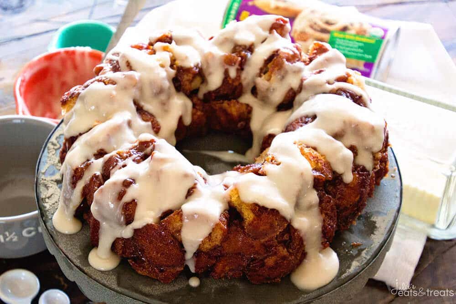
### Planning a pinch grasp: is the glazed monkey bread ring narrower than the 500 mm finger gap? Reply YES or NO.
YES.

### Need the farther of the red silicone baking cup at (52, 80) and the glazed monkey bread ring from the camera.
That's the red silicone baking cup.

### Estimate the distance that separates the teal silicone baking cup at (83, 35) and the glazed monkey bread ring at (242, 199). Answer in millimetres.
The distance is about 402 mm.

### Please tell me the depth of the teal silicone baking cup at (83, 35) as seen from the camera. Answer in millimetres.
The depth is 848 mm.

